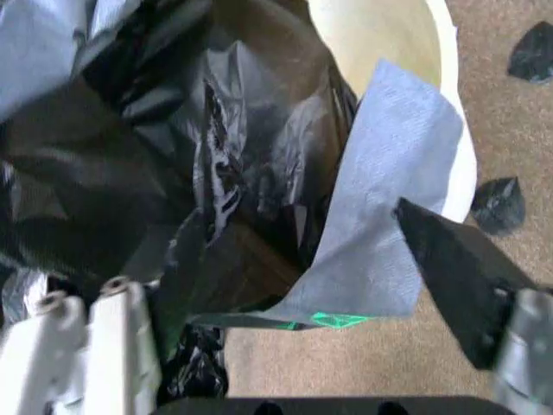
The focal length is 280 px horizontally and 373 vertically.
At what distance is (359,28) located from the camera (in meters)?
0.350

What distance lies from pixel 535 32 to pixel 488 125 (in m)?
0.107

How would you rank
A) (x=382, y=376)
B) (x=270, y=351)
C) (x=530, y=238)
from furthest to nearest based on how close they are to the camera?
1. (x=270, y=351)
2. (x=382, y=376)
3. (x=530, y=238)

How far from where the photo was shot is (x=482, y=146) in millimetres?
422

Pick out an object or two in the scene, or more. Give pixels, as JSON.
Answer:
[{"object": "bin", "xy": [389, 39]}]

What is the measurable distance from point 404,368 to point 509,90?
1.160ft

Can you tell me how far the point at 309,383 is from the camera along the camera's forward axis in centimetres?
57.2

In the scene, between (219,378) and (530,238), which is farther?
(219,378)

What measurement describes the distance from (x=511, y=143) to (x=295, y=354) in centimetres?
47.6

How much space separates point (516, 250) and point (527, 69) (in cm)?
19.5

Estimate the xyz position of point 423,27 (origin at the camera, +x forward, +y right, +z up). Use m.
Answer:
(0.263, 0.142, 0.128)

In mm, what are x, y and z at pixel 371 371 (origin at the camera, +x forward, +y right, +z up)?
(487, 172, -213)

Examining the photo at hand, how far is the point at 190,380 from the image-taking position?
0.750m

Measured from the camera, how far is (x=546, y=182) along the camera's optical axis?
1.203 ft

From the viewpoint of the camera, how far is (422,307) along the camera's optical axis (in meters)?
0.440

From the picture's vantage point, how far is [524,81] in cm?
39.8

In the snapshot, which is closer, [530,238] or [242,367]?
[530,238]

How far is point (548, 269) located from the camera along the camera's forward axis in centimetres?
35.3
